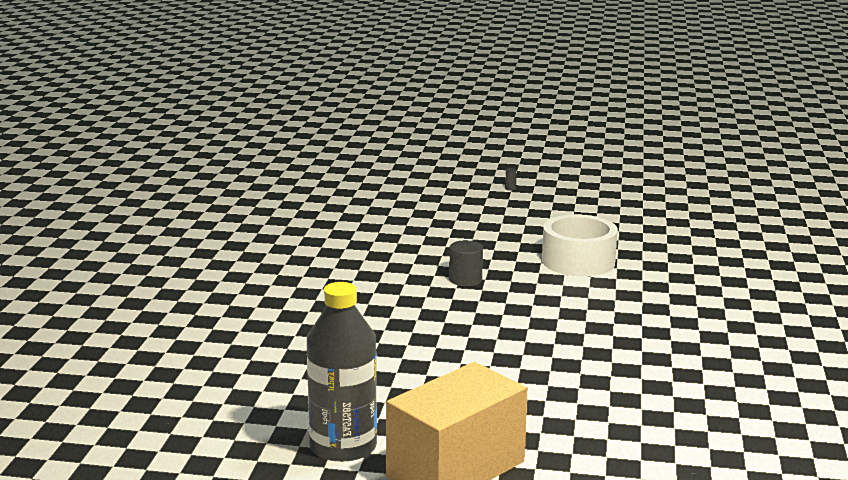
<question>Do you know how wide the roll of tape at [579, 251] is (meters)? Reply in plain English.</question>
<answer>Maybe 0.09 metres.</answer>
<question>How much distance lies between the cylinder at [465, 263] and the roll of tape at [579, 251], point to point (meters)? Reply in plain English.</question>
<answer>About 0.15 metres.</answer>
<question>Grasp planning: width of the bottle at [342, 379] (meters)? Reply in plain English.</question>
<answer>About 0.06 metres, judging by the image.</answer>
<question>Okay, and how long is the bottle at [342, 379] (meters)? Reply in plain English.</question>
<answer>About 0.17 metres.</answer>
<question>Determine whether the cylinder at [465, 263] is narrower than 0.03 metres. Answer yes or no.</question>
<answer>no</answer>
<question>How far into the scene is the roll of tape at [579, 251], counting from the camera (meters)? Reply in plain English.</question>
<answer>I'd estimate 1.59 metres.</answer>
